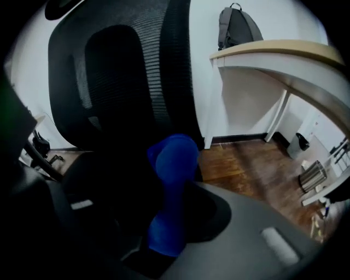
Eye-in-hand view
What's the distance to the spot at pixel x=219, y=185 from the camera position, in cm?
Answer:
41.2 centimeters.
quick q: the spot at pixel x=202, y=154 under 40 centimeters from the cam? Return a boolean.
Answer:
False
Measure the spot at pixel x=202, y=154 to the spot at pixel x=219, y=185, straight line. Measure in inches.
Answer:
9.8 inches.
